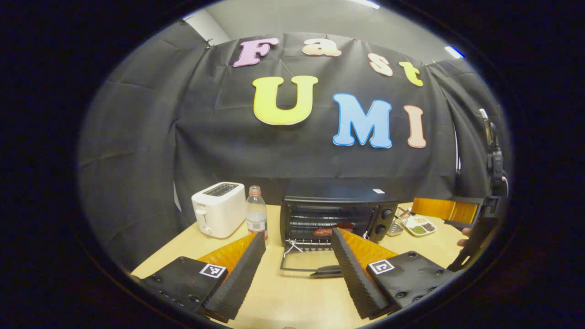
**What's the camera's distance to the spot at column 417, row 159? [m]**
0.694 meters.

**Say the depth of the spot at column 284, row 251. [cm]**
Depth: 38.2 centimeters.

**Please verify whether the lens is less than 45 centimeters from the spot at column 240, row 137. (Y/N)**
N.

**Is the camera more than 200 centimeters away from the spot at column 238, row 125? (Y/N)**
N.

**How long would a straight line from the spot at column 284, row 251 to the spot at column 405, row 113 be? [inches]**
approx 41.7 inches

